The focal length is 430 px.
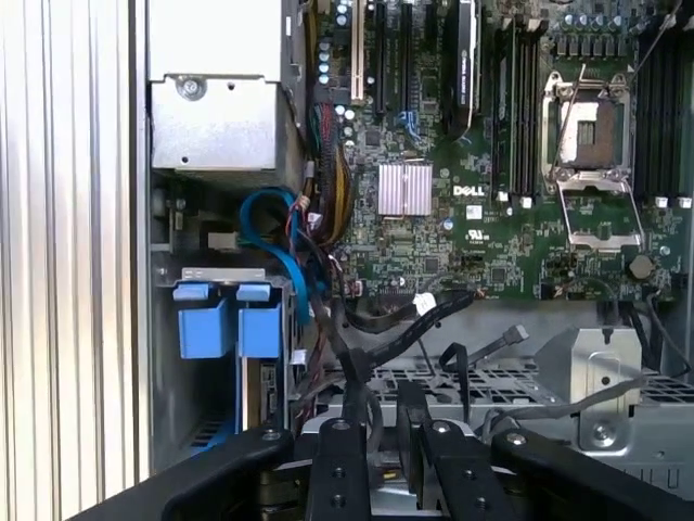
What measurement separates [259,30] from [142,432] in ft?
0.694

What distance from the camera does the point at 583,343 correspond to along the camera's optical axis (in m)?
0.286

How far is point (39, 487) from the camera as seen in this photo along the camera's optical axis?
1.292 feet

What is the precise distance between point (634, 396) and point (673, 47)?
0.285 meters

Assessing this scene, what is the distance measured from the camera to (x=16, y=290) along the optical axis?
1.261ft

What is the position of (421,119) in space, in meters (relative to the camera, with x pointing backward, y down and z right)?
(-0.356, -0.121, 0.061)

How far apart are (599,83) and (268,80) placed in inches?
11.45

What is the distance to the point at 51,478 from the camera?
394 millimetres

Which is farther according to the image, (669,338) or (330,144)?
(669,338)

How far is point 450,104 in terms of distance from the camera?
1.000 ft

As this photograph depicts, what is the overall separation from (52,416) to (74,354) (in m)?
0.062

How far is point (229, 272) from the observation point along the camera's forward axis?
226 mm

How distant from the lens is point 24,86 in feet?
1.233

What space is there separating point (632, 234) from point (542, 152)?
0.315 ft

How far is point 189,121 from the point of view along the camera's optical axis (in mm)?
212

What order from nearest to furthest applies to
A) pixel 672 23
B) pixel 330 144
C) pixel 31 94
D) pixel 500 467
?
1. pixel 500 467
2. pixel 330 144
3. pixel 672 23
4. pixel 31 94

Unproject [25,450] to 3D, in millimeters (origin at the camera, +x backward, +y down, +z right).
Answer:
(-392, 171, -298)

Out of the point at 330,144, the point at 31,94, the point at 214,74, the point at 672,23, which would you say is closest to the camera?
the point at 214,74

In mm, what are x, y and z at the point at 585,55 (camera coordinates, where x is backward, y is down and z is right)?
(-352, -174, 197)

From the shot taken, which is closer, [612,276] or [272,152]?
[272,152]

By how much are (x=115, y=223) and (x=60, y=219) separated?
0.049m

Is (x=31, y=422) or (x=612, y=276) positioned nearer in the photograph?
(x=612, y=276)

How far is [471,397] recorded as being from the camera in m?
0.296
